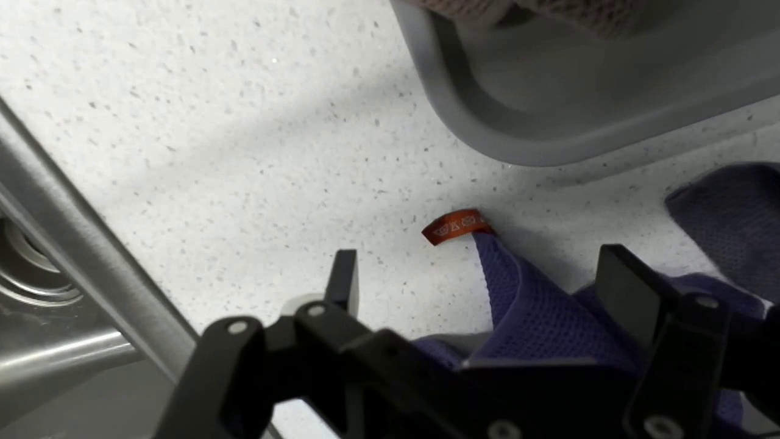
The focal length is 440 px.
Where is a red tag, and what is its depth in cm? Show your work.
Pixel: (457, 225)
Edge pixels: (421, 231), (486, 221)
Size in the image = sqrt((486 - 421)**2 + (231 - 221)**2) = 66 px
Physical size ~ 3.5 cm
Distance from the camera = focal length * physical size / size in the image = 440 * 3.5 / 66 = 23.3 cm
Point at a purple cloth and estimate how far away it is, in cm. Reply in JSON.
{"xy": [543, 324], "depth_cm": 20.3}
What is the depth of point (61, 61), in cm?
19.5
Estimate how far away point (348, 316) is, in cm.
11.0
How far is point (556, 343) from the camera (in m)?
0.201
